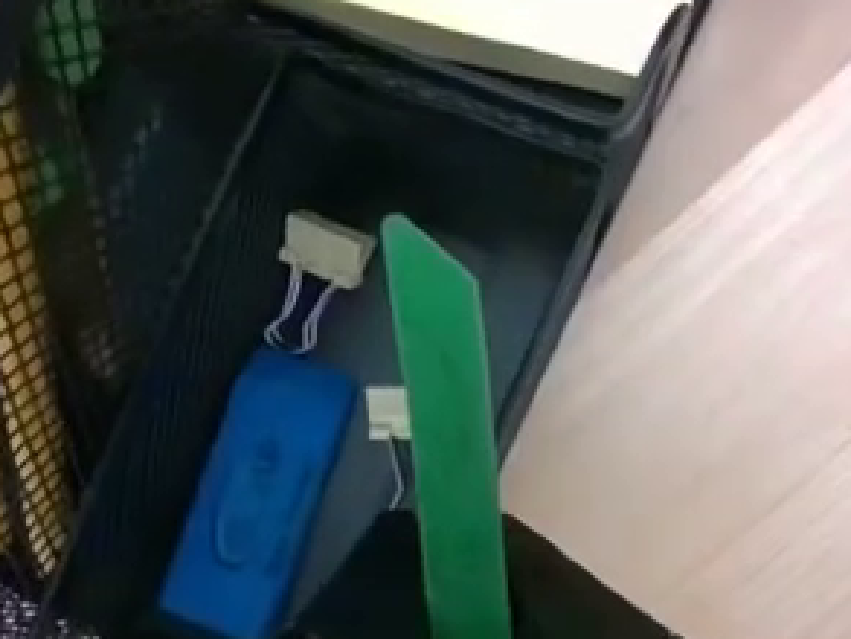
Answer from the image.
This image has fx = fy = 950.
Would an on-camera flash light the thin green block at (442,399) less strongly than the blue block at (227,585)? no
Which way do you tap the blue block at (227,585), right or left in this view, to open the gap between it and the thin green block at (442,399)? left
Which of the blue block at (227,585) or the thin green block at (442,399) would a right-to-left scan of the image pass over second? the blue block
